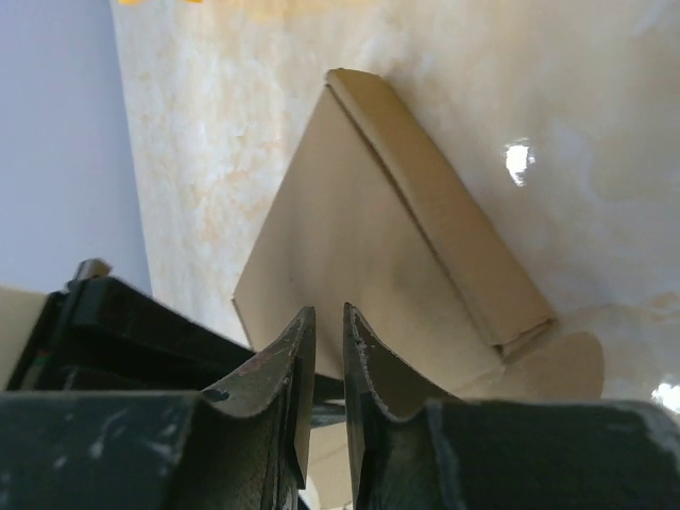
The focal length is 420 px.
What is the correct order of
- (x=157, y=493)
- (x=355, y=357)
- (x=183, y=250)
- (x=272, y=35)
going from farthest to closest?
1. (x=183, y=250)
2. (x=272, y=35)
3. (x=355, y=357)
4. (x=157, y=493)

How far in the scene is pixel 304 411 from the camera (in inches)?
3.88

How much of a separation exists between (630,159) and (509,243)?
48 millimetres

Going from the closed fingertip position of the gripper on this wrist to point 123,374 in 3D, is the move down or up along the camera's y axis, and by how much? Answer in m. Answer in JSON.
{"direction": "down", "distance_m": 0.027}

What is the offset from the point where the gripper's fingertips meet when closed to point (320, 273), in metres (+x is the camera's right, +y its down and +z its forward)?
(-0.006, -0.012, 0.065)

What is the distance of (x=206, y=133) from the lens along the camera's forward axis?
0.395 meters

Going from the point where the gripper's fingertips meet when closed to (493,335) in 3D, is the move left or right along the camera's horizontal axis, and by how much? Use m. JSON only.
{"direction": "right", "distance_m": 0.053}

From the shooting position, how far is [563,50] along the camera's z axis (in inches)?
5.08

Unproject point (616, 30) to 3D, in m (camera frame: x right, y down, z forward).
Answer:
(0.079, -0.065, 0.117)

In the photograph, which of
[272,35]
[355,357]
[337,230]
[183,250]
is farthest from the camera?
[183,250]

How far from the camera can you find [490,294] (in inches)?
5.52

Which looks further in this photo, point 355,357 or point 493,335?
point 493,335

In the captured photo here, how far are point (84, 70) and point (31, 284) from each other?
0.370m

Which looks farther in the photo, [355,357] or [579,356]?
[579,356]

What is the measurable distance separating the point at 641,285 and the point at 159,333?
17.2 centimetres

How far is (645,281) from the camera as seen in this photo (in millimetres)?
122

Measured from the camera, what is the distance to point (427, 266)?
15.2 cm

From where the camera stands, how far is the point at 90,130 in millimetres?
697

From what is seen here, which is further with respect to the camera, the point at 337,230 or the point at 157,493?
the point at 337,230

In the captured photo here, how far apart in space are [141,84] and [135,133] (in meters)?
0.109

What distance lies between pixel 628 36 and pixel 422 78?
0.077m

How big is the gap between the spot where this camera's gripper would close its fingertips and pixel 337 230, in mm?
57

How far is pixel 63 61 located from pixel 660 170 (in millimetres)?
808

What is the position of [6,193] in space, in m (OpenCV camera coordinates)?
(-0.531, -0.103, 0.656)

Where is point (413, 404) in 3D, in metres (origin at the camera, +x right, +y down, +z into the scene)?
(0.012, 0.024, 0.069)

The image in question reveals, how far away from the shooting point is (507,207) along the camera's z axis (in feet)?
0.508

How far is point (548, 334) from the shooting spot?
0.492ft
